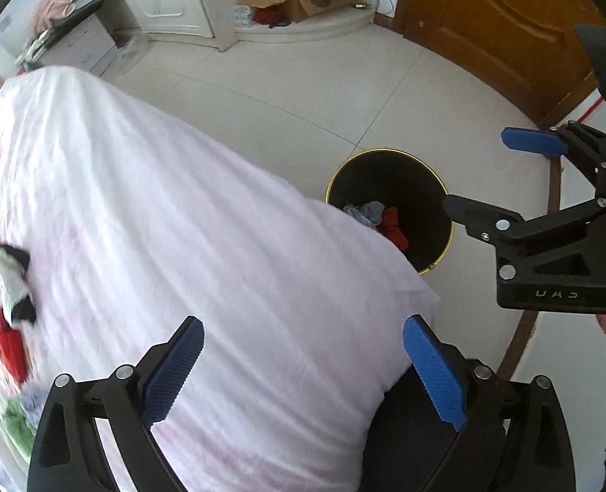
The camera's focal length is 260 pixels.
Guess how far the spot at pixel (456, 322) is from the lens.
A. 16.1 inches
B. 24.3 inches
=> B.
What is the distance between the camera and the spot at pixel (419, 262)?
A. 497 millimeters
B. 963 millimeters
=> A.
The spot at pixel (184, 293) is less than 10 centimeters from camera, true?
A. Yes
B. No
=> B.
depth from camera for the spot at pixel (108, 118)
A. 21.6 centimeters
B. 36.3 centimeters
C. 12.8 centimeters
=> A.
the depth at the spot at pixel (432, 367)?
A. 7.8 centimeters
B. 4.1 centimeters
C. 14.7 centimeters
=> A.
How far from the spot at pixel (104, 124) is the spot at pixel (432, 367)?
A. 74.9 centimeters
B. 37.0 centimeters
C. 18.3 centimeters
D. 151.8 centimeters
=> B.
